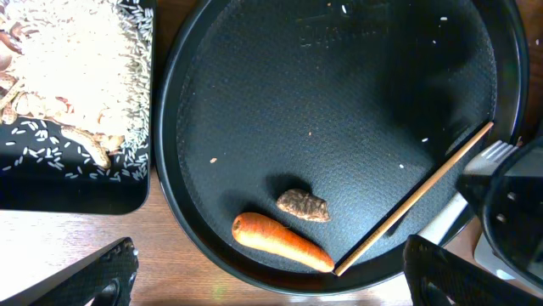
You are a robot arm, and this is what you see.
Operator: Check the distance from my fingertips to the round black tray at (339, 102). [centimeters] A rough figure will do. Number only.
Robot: 20
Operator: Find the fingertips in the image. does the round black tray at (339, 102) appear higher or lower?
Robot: higher
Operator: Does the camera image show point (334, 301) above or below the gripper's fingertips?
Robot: below
